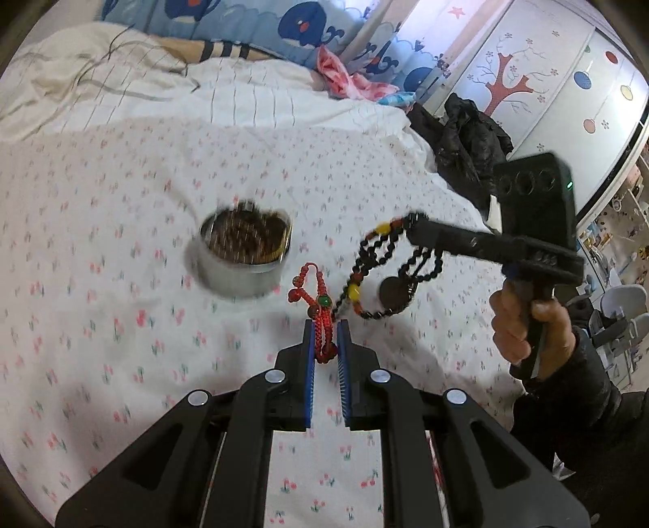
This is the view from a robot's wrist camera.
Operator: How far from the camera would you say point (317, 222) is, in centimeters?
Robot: It's 36.9 cm away.
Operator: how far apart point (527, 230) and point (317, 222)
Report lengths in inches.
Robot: Around 11.0 in.
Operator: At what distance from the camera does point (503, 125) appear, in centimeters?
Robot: The depth is 109.3 cm.
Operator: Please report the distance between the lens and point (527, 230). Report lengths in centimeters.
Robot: Somewhere near 16.2 cm.
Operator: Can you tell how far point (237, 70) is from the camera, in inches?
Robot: It's 22.9 in away.
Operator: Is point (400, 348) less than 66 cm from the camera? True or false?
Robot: True.
